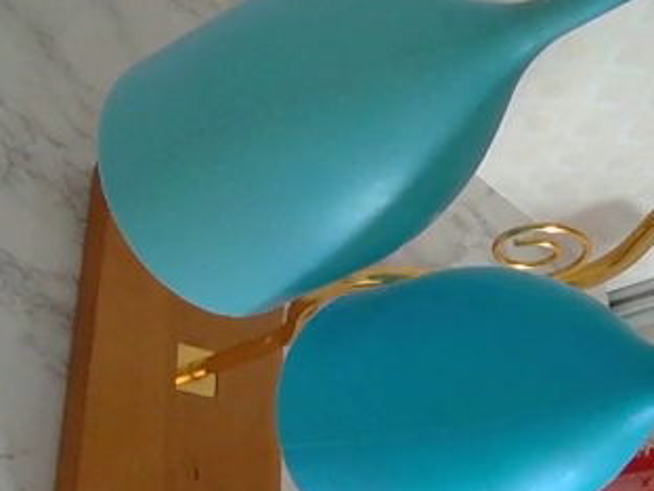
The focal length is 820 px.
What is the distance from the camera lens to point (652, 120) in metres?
0.689

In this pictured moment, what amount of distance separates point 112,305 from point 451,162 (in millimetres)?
257

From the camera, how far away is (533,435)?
175 millimetres

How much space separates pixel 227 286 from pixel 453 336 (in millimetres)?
68

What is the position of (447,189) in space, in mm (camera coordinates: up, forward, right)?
(14, 207, 31)

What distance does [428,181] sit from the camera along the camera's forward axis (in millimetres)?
200

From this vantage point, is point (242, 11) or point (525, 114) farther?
point (525, 114)

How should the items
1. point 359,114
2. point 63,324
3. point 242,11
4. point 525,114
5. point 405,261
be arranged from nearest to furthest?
point 359,114, point 242,11, point 63,324, point 405,261, point 525,114

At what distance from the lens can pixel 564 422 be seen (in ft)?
0.570

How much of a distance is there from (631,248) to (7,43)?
0.327 metres

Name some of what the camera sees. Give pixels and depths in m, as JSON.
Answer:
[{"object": "red can", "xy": [644, 475], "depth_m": 0.669}]

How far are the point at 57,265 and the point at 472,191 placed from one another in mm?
439

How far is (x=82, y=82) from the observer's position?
1.541ft

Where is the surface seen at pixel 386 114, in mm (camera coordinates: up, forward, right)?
(30, 190, 14)

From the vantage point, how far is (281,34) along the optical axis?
7.94 inches

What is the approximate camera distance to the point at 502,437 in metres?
0.178

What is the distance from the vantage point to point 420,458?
18.4 centimetres

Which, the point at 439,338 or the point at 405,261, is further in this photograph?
the point at 405,261
